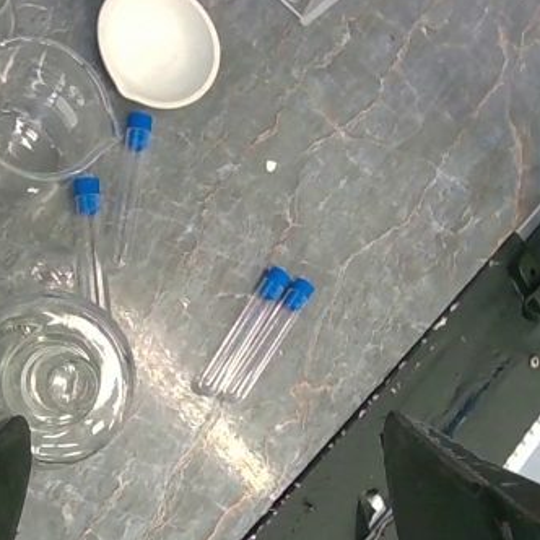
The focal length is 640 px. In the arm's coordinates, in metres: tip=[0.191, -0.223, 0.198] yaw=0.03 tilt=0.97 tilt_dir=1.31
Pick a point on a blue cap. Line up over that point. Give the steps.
Blue cap: pixel (298, 291)
Spot straight below the gripper: (65, 396)
Gap right in the image ≈ 0.133 m
Gap up in the image ≈ 0.058 m
Image right, in the arm's axes = (cos(yaw), sin(yaw)) = (cos(0.03), sin(0.03)) = (1.000, 0.030)
Image up, in the arm's axes = (-sin(yaw), cos(yaw)) = (-0.030, 1.000)
Move = gap right × image right + gap up × image up = 0.133 × (1.000, 0.030) + 0.058 × (-0.030, 1.000) = (0.131, 0.062) m
Target = tip + move = (0.191, -0.223) + (0.131, 0.062) = (0.322, -0.161) m
Length of the move = √(0.131² + 0.062²) = 0.145 m
Already lined up (within 0.02 m)? 0.145 ≥ 0.02, so no
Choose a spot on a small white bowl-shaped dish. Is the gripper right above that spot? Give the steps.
Small white bowl-shaped dish: pixel (158, 36)
Spot straight below the gripper: (65, 396)
Gap right in the image ≈ 0.044 m
Gap up in the image ≈ 0.186 m
Image right, in the arm's axes = (cos(yaw), sin(yaw)) = (cos(0.03), sin(0.03)) = (1.000, 0.030)
Image up, in the arm's axes = (-sin(yaw), cos(yaw)) = (-0.030, 1.000)
Move = gap right × image right + gap up × image up = 0.044 × (1.000, 0.030) + 0.186 × (-0.030, 1.000) = (0.038, 0.187) m
Target = tip + move = (0.191, -0.223) + (0.038, 0.187) = (0.229, -0.036) m
Length of the move = √(0.038² + 0.187²) = 0.191 m
Lined up (within 0.02 m)? 0.191 ≥ 0.02, so no
